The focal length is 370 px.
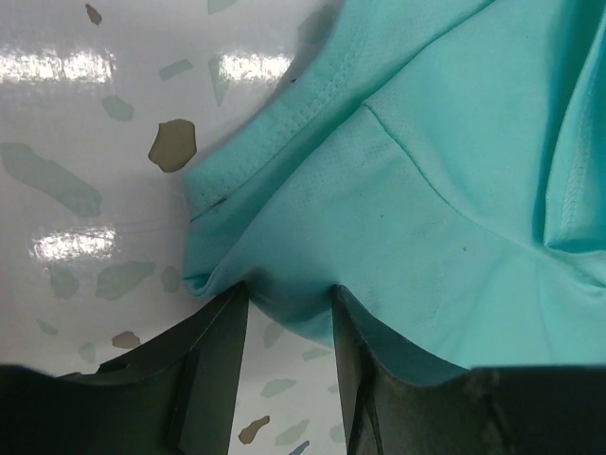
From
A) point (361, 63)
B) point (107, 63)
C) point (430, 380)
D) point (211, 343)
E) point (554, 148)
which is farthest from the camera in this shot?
point (554, 148)

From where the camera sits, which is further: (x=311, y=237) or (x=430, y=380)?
(x=311, y=237)

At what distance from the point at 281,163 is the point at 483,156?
9.0 centimetres

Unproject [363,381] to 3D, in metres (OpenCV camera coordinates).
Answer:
(0.010, 0.029, 0.071)

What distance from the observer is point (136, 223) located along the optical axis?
0.13m

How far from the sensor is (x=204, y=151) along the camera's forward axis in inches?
5.04

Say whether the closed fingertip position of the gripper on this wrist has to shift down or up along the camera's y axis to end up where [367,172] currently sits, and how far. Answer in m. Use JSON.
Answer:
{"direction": "up", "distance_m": 0.047}

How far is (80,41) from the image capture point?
0.11 meters

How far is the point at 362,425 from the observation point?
0.07 m

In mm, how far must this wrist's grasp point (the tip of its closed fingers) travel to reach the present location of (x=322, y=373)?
60

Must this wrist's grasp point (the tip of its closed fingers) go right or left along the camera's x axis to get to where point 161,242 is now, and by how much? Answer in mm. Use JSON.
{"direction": "left", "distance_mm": 46}

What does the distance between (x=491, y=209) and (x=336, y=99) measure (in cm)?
9.3

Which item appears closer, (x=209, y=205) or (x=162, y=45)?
(x=162, y=45)

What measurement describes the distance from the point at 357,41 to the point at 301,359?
0.452 ft

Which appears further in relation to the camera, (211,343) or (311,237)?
(311,237)

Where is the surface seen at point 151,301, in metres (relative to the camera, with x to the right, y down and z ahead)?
(-0.061, 0.027, 0.141)

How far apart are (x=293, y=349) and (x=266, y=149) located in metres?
0.09

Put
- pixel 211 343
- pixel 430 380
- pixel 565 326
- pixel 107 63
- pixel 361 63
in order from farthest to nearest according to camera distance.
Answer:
pixel 565 326, pixel 361 63, pixel 107 63, pixel 211 343, pixel 430 380

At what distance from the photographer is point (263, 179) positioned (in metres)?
0.14

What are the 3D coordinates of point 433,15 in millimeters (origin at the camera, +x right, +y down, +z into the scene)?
(45, -78, 133)

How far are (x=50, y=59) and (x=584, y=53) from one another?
0.631ft

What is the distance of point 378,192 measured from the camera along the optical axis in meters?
0.15

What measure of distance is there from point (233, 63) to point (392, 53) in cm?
5.8

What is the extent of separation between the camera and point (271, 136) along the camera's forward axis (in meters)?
0.13

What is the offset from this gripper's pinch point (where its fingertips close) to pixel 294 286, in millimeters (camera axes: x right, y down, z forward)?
(2, -1, 7)

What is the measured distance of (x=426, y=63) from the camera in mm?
136

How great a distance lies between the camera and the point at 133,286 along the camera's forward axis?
0.14m
